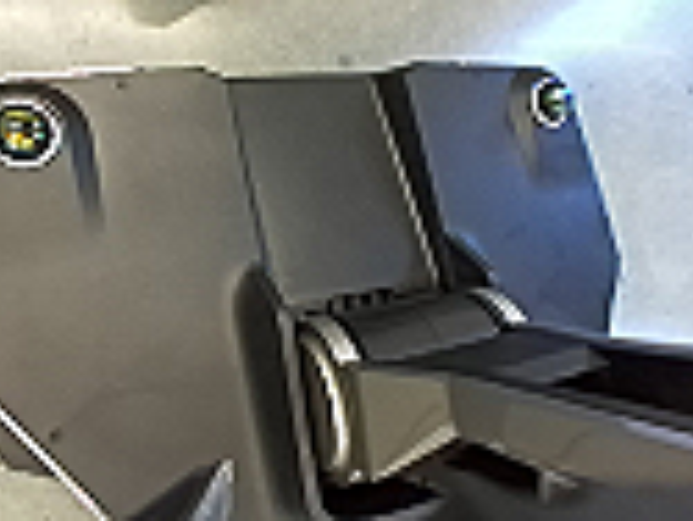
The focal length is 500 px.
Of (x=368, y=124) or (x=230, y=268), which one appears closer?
(x=230, y=268)

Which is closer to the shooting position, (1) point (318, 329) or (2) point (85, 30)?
(1) point (318, 329)

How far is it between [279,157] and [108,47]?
0.385 metres

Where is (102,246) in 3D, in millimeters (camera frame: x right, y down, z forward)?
(-197, -11, 391)

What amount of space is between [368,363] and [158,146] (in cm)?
25.4

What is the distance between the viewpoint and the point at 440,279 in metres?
0.535

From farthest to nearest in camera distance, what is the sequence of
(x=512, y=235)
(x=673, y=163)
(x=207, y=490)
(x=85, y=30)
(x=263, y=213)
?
(x=673, y=163) > (x=85, y=30) > (x=512, y=235) > (x=263, y=213) > (x=207, y=490)

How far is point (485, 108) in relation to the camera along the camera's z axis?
576mm

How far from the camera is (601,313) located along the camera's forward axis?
1.945 feet

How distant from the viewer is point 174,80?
43.5cm

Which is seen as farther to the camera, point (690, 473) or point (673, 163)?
point (673, 163)

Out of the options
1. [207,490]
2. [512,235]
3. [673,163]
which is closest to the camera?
[207,490]

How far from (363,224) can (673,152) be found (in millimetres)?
965

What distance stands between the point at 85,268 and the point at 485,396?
0.308 meters

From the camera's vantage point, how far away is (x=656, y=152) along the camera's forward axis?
1146mm

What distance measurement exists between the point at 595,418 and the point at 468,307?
18.3 cm

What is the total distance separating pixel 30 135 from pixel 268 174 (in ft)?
0.687

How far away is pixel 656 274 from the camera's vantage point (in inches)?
44.31

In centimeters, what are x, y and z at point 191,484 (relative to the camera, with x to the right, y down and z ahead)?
(-3.7, 5.4, 11.8)

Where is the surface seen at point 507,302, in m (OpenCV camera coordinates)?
(0.135, 0.035, 0.441)

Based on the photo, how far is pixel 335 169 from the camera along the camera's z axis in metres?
0.527

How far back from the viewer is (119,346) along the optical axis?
1.256ft

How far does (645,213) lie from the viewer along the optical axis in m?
1.127
